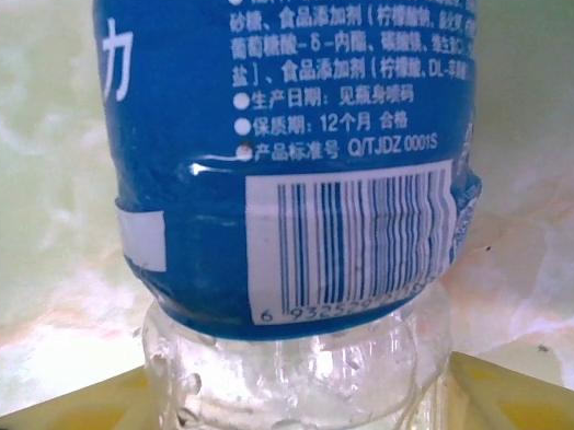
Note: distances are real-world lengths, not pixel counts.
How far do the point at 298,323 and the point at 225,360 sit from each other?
0.060 feet

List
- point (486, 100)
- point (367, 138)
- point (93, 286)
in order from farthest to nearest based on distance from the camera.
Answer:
1. point (93, 286)
2. point (486, 100)
3. point (367, 138)

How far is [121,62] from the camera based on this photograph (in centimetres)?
6.3

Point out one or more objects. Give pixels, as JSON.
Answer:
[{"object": "clear plastic bottle", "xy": [288, 135]}]

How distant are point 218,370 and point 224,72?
0.162 feet

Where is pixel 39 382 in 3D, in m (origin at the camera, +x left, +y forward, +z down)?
(0.081, 0.142, 0.055)

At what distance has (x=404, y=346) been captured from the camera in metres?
0.078

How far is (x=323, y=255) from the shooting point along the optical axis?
0.061 meters

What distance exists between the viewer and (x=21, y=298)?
0.138 m

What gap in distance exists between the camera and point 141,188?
2.54 inches

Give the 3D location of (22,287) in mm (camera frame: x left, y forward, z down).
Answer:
(84, 138, 23)

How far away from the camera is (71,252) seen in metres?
0.134

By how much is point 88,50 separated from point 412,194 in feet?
0.352

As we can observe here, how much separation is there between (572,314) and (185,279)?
114 millimetres

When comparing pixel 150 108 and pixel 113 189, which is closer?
pixel 150 108

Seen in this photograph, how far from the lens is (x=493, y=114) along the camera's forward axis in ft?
0.375

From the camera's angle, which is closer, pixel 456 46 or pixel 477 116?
pixel 456 46

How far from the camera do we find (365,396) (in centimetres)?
7.5
